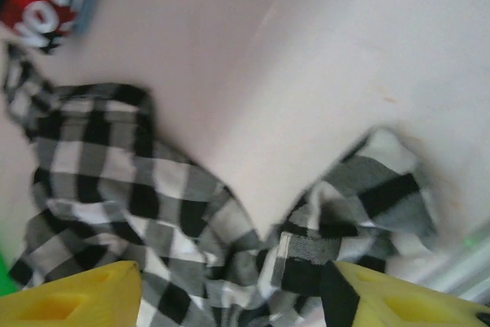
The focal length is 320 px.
Input: Can you tell how far the cloth near 119,196 is from the camera?
[A] 601 mm
[B] 387 mm
[C] 935 mm
Output: B
Input: Say whether the cloth near 119,196 is left of the gripper.
[A] No
[B] Yes
Output: B
